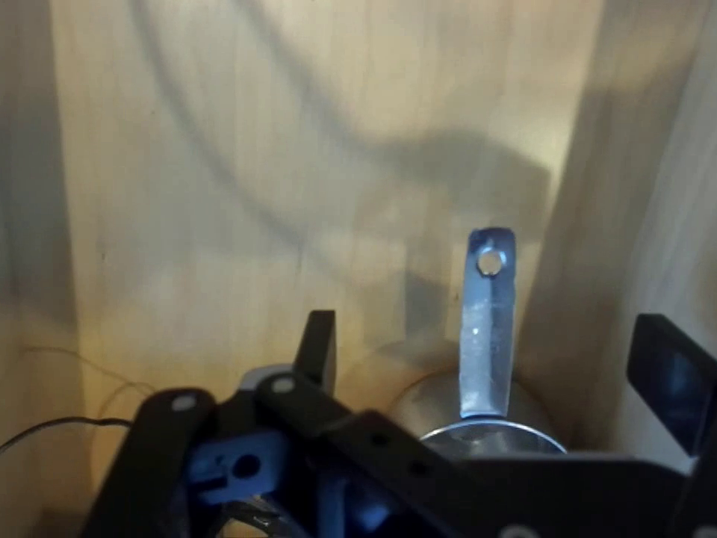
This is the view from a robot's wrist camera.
Operator: Tell me the distance from the viewpoint to pixel (607, 252). A rough figure will do.
Robot: Approx. 0.21 meters.
Operator: camera to pixel (502, 386) distance pls
A rough figure will do.
Robot: Approx. 0.18 meters.
Operator: When you look at this photo, can you tell me which of the two, pixel (237, 90) or pixel (210, 316), is positioned farther away from the camera that took it?
Robot: Pixel (210, 316).
Operator: Can you tell how far pixel (579, 329) is from the camera? A rough figure will do.
Robot: Approx. 0.23 meters.
Operator: camera distance: pixel (511, 149) less than pixel (18, 455)? Answer yes or no.
Robot: Yes.
